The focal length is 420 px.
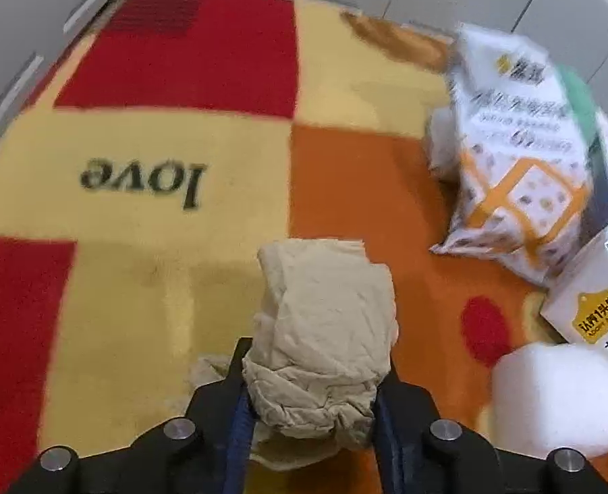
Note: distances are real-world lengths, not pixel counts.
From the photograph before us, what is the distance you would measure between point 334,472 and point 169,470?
71 millimetres

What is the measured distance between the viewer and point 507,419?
130mm

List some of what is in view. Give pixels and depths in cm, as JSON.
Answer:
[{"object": "crumpled beige paper", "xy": [323, 339], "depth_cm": 9.3}, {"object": "tabletop", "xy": [181, 116], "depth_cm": 19.2}, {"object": "torn snack bag", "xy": [519, 164], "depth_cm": 17.7}, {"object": "white foam block", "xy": [559, 399], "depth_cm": 11.7}]

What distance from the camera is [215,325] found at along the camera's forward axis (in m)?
0.140

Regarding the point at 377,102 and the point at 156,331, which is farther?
the point at 377,102

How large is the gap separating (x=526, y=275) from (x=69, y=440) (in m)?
0.206

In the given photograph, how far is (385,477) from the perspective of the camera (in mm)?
76

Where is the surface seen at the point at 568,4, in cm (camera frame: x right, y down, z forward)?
(80.9, -75.4, 92.5)

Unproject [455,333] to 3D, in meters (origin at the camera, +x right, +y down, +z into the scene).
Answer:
(0.062, 0.035, 0.161)

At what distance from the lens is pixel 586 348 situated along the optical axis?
0.135 meters

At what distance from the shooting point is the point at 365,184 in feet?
0.640

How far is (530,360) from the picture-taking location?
12.9 cm

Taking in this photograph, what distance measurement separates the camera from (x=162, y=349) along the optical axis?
0.426 ft

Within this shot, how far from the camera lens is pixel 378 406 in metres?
0.091

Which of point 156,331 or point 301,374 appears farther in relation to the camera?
point 156,331

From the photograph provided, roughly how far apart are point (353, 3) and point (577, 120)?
4.066ft

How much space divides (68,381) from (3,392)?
2.5 centimetres

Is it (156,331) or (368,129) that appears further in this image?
(368,129)
